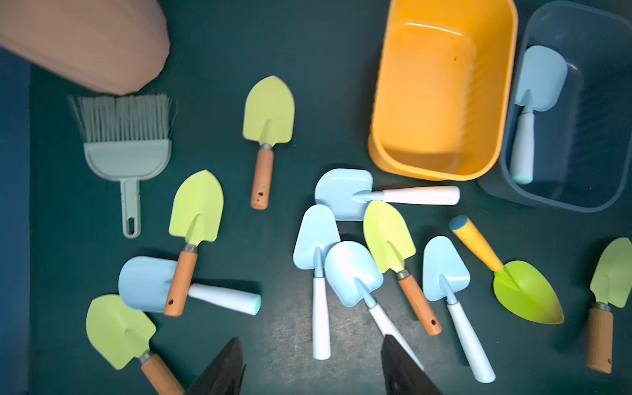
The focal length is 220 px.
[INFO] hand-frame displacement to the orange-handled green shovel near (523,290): right: 32.0 cm, down: 16.6 cm and forward: 18.3 cm
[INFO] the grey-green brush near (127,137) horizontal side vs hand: left
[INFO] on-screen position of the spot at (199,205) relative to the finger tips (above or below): above
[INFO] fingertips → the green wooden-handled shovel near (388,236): 26.1 cm
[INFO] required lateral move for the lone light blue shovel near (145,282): left
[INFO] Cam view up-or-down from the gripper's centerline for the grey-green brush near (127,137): up
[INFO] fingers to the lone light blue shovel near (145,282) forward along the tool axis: 17.2 cm
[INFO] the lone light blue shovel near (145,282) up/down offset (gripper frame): down: 13.9 cm
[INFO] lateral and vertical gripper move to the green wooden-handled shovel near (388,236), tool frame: right: 11.3 cm and down: 9.5 cm
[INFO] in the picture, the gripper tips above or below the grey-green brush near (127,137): below
